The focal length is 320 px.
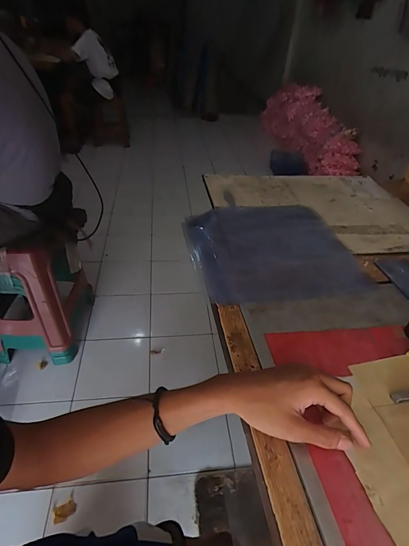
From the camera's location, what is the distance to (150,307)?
163.0cm

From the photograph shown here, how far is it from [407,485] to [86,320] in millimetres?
1418

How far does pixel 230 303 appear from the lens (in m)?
0.47

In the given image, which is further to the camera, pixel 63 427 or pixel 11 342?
pixel 11 342

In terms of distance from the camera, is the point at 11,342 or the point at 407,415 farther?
the point at 11,342

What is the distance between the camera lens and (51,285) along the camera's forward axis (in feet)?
3.81

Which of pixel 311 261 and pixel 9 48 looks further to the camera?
pixel 9 48

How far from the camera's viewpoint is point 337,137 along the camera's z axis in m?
2.52

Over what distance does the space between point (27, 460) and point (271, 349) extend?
0.30m

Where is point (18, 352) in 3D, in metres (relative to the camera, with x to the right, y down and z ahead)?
(-0.752, 0.322, 1.293)

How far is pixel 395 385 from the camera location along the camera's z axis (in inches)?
15.00

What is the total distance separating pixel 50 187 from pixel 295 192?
77.8cm

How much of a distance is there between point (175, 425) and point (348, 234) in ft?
1.66

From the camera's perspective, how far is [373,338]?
0.44m

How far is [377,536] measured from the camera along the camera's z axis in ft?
0.88

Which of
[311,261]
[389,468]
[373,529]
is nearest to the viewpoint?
[373,529]

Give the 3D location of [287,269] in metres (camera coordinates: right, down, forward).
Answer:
(0.141, -0.005, 0.542)

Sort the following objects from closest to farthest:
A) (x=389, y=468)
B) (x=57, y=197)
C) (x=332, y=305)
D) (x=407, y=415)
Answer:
(x=389, y=468) < (x=407, y=415) < (x=332, y=305) < (x=57, y=197)

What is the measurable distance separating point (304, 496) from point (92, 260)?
1774 millimetres

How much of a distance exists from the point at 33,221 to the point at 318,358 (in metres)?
0.98

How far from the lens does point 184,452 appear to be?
1.12 metres

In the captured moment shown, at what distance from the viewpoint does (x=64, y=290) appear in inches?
62.97

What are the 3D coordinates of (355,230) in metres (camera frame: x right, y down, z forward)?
(0.310, -0.086, 0.655)
